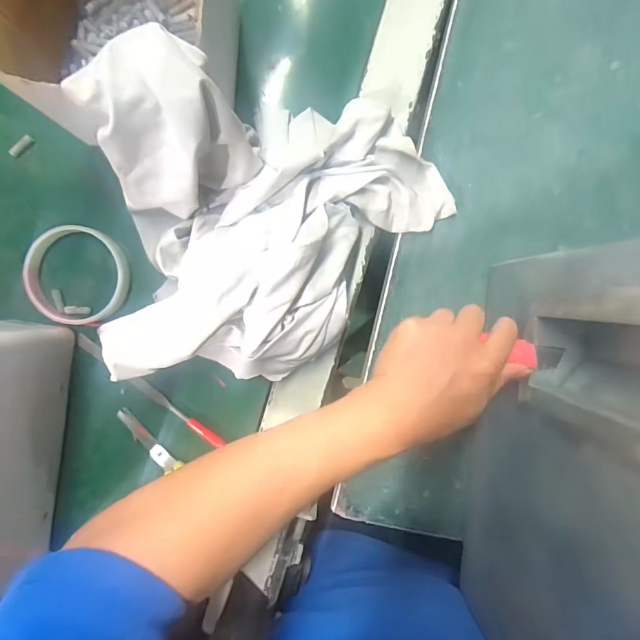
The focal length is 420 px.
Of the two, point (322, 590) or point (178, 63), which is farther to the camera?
point (322, 590)

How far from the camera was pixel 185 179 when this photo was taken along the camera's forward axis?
0.29 metres

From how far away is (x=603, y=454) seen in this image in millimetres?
227

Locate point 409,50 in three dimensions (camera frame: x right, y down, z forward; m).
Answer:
(0.076, -0.230, 0.360)

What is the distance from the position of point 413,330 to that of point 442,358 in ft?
0.08

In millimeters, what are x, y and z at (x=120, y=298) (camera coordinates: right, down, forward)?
(-172, -19, 362)

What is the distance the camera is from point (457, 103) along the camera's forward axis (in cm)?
37.3

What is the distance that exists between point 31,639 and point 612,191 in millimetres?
503

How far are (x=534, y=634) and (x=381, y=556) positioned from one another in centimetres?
18.3

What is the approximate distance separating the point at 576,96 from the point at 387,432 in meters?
0.35

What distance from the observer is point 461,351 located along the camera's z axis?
26.5 cm

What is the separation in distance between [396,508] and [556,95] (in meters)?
0.40

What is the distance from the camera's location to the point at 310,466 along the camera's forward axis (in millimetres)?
237

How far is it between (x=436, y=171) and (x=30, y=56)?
32.2cm

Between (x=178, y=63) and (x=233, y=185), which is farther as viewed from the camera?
(x=233, y=185)

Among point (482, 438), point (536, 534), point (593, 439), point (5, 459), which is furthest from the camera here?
point (482, 438)

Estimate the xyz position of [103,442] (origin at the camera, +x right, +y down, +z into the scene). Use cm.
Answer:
(-19.8, 11.2, 38.4)

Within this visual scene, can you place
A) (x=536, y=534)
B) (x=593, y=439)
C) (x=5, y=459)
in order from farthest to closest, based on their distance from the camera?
(x=5, y=459)
(x=536, y=534)
(x=593, y=439)

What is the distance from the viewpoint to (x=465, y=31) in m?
0.37

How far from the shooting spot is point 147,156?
0.916 feet

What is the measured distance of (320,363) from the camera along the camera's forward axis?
1.221 feet

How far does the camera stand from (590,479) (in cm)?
23.6
